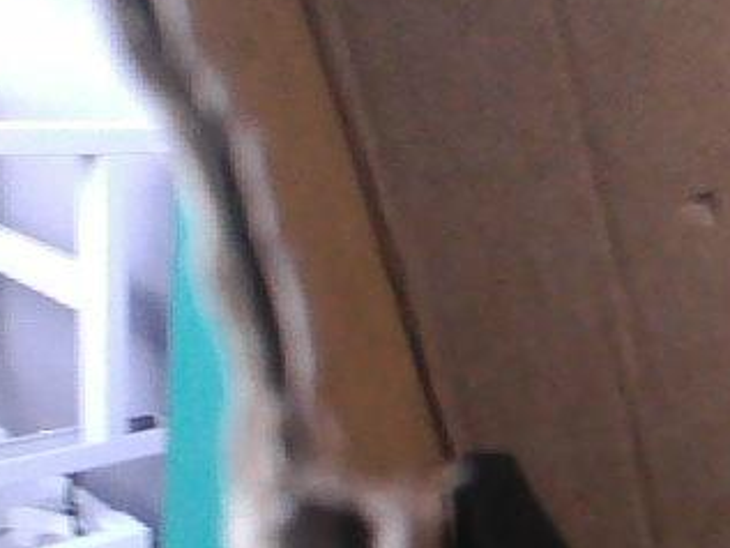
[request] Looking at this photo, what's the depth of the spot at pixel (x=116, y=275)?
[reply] About 83.2 inches
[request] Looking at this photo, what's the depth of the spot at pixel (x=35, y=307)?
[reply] About 102.2 inches
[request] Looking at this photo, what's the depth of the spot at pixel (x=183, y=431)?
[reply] About 22.0 inches
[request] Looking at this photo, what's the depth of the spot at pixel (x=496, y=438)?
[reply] About 5.5 inches
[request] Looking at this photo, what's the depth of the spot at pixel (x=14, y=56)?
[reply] About 102.1 inches
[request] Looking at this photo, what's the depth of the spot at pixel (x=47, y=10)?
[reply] About 95.7 inches
